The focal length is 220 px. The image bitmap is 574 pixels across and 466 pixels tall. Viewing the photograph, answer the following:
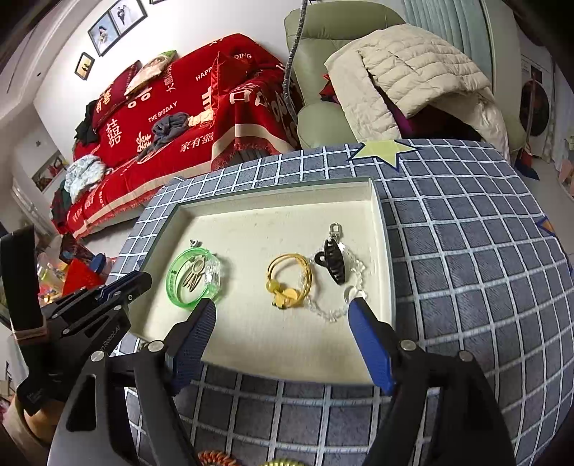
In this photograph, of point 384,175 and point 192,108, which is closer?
point 384,175

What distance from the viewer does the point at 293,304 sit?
19.3cm

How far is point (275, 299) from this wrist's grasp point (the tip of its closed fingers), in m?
0.075

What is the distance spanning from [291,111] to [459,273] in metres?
0.747

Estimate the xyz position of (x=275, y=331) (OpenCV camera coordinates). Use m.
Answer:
(-0.005, 0.078, 0.188)

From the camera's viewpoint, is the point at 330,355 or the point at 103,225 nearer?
the point at 330,355

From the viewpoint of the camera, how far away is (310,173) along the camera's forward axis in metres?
0.323

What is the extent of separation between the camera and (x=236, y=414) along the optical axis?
0.148m

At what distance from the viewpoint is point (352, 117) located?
1.640 feet

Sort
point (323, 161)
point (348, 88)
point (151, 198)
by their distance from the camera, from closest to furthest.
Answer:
point (323, 161)
point (348, 88)
point (151, 198)

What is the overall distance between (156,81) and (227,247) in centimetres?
172.0

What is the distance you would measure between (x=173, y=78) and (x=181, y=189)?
138.9 cm

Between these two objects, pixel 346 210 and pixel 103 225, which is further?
pixel 103 225

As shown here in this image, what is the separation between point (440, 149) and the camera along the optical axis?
27.8cm

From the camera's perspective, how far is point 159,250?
286mm

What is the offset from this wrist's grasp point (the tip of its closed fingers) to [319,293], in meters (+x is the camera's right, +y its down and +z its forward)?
(0.035, 0.008, 0.069)

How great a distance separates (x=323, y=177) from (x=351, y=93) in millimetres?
415

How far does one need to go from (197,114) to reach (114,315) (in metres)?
1.498

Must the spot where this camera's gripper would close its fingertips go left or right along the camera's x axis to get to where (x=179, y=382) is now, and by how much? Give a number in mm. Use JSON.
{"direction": "left", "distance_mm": 39}

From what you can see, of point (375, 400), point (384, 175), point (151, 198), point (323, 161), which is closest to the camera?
point (375, 400)

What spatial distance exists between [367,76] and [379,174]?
38.7 cm

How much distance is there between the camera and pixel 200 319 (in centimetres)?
9.6

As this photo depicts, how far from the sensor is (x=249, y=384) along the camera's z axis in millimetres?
164

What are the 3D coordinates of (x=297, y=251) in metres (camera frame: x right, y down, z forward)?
(0.018, 0.007, 0.236)

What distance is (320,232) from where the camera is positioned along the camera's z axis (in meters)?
0.244

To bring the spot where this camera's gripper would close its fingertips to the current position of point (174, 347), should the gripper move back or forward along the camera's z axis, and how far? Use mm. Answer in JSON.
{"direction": "back", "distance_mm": 56}

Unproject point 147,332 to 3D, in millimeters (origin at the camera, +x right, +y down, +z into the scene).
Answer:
(-168, 110, 225)
